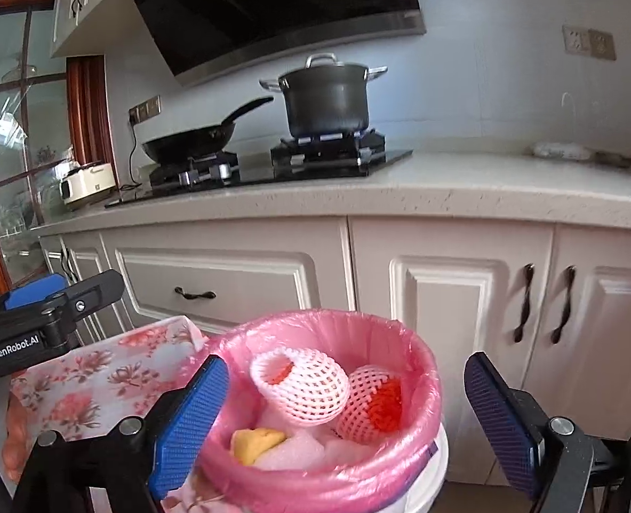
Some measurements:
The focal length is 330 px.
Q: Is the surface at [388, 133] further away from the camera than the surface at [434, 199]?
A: yes
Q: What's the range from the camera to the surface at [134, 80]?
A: approximately 129.6 cm
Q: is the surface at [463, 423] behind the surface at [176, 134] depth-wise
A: no
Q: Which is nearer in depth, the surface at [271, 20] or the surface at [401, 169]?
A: the surface at [401, 169]
